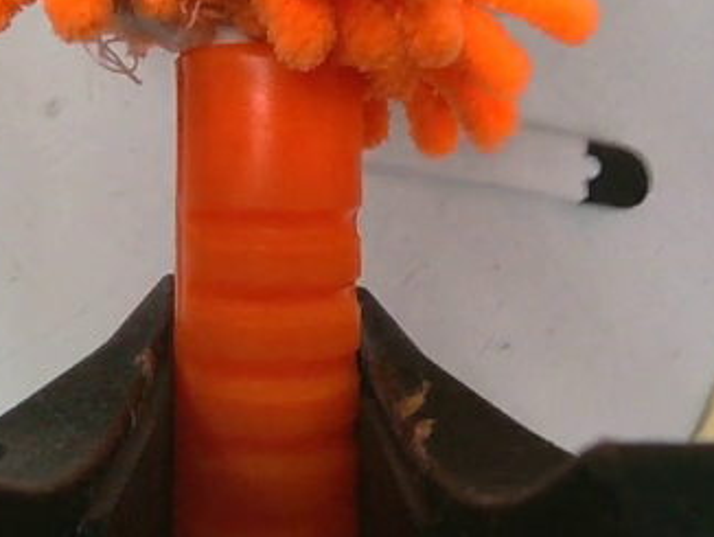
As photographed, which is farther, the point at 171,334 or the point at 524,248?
the point at 524,248

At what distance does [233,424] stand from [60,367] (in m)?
0.20

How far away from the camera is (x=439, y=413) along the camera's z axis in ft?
0.30

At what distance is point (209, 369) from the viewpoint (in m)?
0.10

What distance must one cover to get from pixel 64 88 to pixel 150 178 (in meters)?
0.04

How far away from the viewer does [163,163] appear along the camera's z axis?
31.0cm

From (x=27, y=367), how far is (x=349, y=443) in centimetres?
20.6

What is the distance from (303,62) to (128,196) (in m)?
0.23

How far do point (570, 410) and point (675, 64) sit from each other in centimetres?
17.2

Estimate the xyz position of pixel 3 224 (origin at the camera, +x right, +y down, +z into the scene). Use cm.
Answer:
(-12.1, -1.5, 28.6)

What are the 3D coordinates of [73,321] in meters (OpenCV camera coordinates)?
(-0.097, 0.018, 0.292)

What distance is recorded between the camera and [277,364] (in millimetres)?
104

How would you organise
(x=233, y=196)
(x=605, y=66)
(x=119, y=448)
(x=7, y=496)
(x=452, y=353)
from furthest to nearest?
1. (x=605, y=66)
2. (x=452, y=353)
3. (x=233, y=196)
4. (x=119, y=448)
5. (x=7, y=496)

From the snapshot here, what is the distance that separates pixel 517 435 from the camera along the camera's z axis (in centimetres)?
8.7

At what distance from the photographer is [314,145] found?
103 mm

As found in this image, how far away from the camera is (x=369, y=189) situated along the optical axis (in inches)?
13.49

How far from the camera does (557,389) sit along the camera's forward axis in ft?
1.20

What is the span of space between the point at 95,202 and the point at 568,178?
0.19 metres

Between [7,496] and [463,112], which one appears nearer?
[7,496]

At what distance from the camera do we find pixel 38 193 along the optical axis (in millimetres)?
292

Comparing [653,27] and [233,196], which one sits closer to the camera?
[233,196]

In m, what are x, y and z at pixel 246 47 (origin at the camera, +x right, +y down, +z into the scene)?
(-0.013, -0.026, 0.100)

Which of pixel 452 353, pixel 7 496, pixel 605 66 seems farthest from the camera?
pixel 605 66
